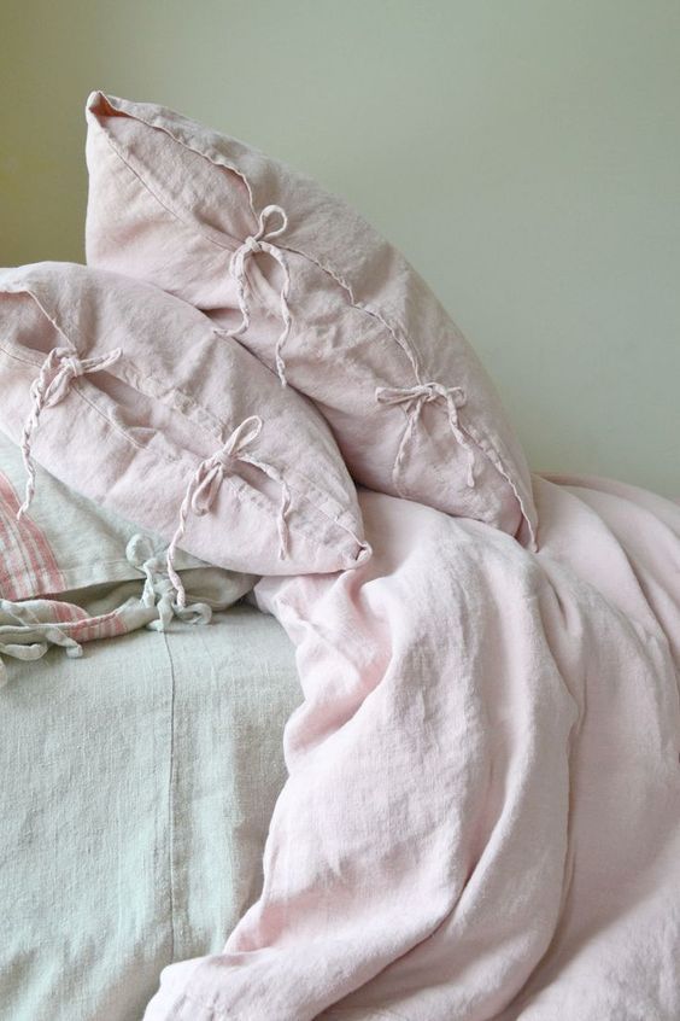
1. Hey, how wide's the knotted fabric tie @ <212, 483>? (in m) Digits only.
0.08
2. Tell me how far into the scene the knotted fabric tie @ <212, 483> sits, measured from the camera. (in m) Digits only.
1.28
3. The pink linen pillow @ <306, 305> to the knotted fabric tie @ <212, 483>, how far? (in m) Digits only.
0.17
